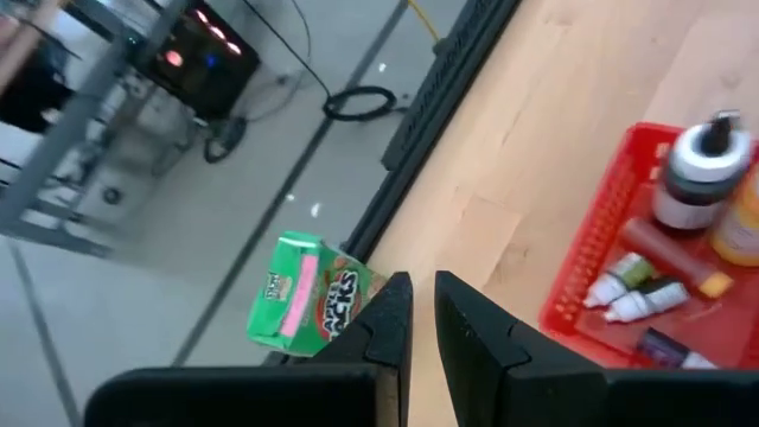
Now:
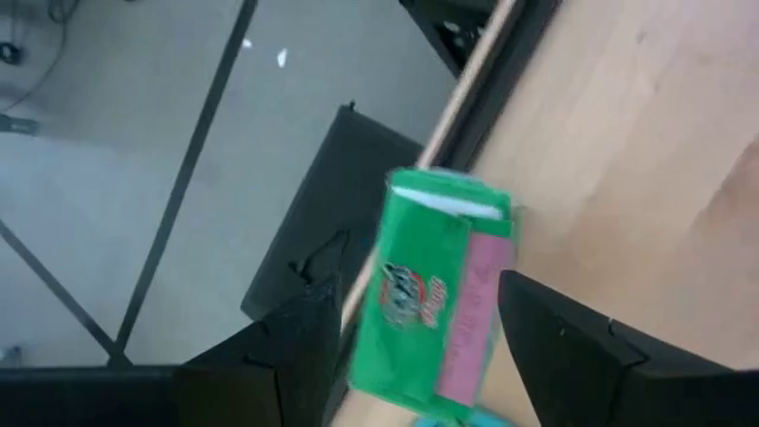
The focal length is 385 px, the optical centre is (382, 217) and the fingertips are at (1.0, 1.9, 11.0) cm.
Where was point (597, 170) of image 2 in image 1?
[432, 258]
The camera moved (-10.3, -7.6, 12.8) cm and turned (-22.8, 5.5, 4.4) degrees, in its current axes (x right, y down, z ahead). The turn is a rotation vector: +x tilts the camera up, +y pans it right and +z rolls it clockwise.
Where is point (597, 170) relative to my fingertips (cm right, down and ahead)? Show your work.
Match in image 1: (432, 258)
Lens distortion: small
Corrected for the turn = (432, 258) rotated by (22.8, -5.5, -4.4) degrees = (393, 99)
Shift in x = 393 − 597 = -204 px
Pixels from centre = 393 − 382 = 11 px
Depth = (focal length × move right − pixels from centre × move ahead) ÷ shift = (385 × (-10.3) − 11 × 12.8) ÷ (-204) = (-3965.5 − 140.8) ÷ (-204) = -4106.3 ÷ (-204) = 20.1 cm
Right of the camera = (x − centre x) × depth ÷ focal length = (597 − 382) × 20.1 ÷ 385 = 11.2 cm
Down from the camera = (y − centre y) × depth ÷ focal length = (170 − 217) × 20.1 ÷ 385 = -2.5 cm
From the fingertips = (right, down, depth) − fingertips = (11.2, -2.5, 20.1) − (1.0, 1.9, 11.0) = (10.2, -4.4, 9.1) cm
Would closing now pinch that exact spot? no
